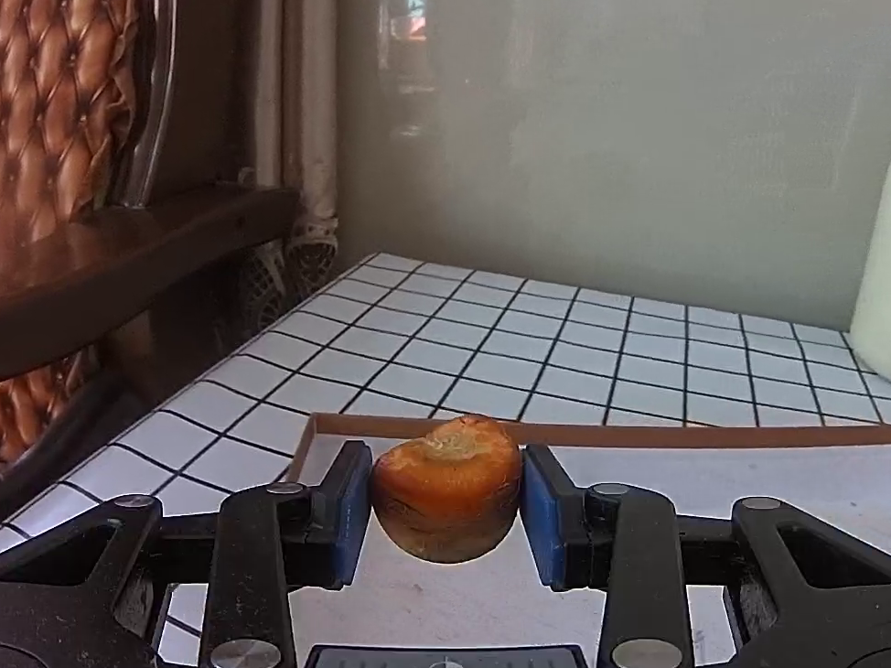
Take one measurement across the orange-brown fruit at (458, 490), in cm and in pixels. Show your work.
Real size ≈ 3.1 cm
Opposite edges: (382, 527), (521, 461)
Apparent size = √((521 - 382)² + (527 - 461)²) = 154 px
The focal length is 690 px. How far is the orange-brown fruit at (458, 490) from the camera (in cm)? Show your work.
Depth = focal length × real size / apparent size = 690 × 3.1 / 154 = 13.9 cm
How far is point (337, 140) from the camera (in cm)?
67.8
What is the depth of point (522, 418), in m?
0.396
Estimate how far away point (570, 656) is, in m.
0.061
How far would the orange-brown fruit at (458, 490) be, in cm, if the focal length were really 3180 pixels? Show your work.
Depth = focal length × real size / apparent size = 3180 × 3.1 / 154 = 64.0 cm
